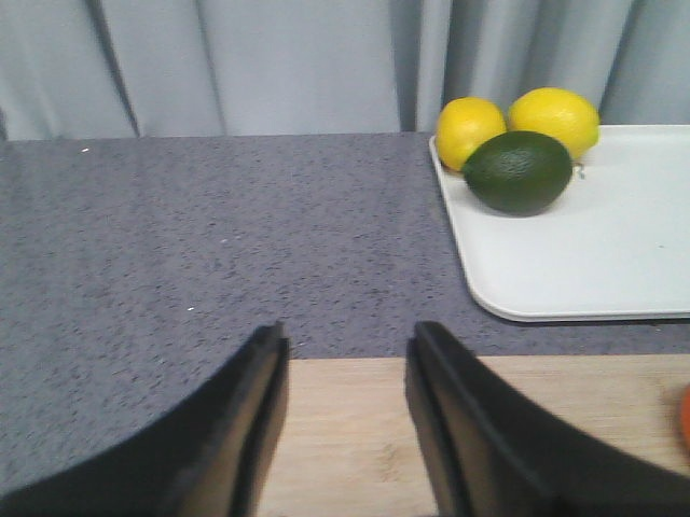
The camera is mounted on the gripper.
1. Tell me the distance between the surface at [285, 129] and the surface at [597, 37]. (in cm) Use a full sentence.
The 3D distance between the surface at [285, 129] and the surface at [597, 37] comes to 33.2 cm.
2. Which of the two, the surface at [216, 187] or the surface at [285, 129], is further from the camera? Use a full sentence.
Depth comparison of the surface at [216, 187] and the surface at [285, 129]: the farther is the surface at [285, 129].
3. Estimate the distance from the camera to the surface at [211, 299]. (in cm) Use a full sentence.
Seen from the camera, the surface at [211, 299] lies at a depth of 37.6 cm.
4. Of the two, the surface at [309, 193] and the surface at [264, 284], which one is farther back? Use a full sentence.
Of the surface at [309, 193] and the surface at [264, 284], the more distant from the viewpoint is the surface at [309, 193].
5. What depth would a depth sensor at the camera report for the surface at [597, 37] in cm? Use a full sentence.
From the viewpoint of this photo, the surface at [597, 37] is 53.4 cm away.
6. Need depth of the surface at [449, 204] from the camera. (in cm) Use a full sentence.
The distance between the lens and the surface at [449, 204] is 44.3 cm.
